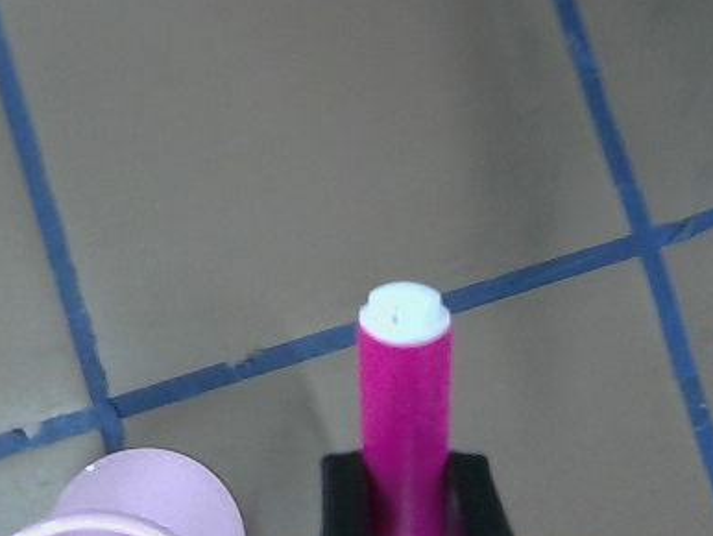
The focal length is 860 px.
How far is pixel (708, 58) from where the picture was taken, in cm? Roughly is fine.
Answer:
38 centimetres
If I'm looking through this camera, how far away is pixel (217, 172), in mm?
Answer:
367 millimetres
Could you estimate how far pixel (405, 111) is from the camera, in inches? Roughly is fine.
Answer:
15 inches
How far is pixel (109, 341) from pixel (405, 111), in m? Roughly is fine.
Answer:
0.16 metres
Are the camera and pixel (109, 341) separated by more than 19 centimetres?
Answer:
yes
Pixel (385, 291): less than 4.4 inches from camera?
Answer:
no
